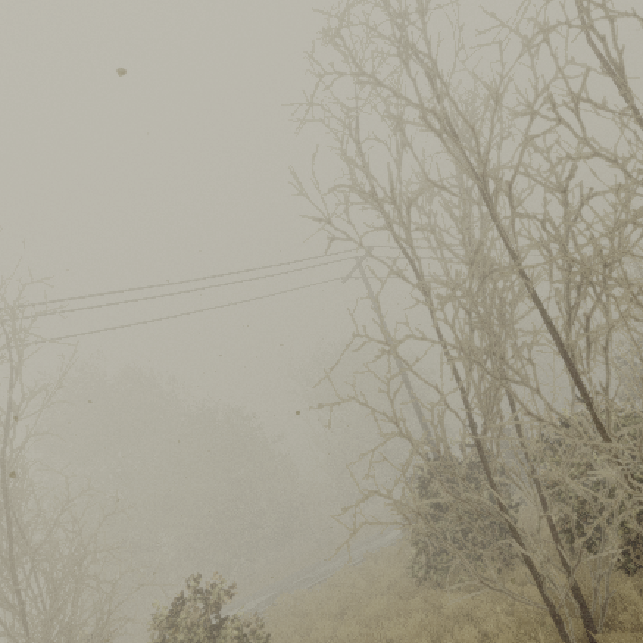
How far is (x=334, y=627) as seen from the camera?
13.0m

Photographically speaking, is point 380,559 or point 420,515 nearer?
point 420,515

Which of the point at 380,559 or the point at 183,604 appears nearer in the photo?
the point at 183,604

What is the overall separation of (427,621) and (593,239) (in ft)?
28.8

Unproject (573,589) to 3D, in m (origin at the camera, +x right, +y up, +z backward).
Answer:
(3.99, -4.23, -7.07)

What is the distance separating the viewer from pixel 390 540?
2434 centimetres

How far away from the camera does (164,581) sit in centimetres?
3208

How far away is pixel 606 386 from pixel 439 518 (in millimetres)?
8369

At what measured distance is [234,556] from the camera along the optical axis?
1348 inches

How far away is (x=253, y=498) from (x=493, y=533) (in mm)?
28336

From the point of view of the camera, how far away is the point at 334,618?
1417 centimetres

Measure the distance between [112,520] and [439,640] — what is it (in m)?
26.0

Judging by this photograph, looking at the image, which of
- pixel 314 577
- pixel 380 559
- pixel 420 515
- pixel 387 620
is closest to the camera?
pixel 420 515

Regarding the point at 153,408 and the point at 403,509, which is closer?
the point at 403,509

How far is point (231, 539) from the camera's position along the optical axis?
3376 centimetres

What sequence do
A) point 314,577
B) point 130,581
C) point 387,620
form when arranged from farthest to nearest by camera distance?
point 130,581, point 314,577, point 387,620

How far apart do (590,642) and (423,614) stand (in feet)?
14.5

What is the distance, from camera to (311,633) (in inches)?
524
